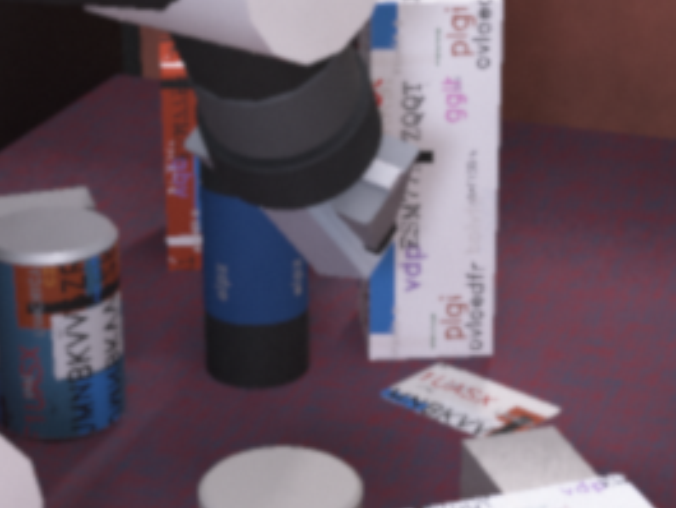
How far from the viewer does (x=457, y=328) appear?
1.154 metres

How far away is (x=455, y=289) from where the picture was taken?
1144 millimetres

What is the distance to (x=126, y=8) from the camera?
30.48 inches

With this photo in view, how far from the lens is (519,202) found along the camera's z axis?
54.30 inches

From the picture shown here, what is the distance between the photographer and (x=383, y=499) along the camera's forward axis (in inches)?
39.90

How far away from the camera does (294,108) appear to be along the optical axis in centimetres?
85.0

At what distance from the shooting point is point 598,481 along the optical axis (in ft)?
2.951

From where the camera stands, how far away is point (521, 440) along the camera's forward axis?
96.3 cm

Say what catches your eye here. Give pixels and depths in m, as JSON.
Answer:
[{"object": "box", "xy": [452, 182], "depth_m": 1.118}]
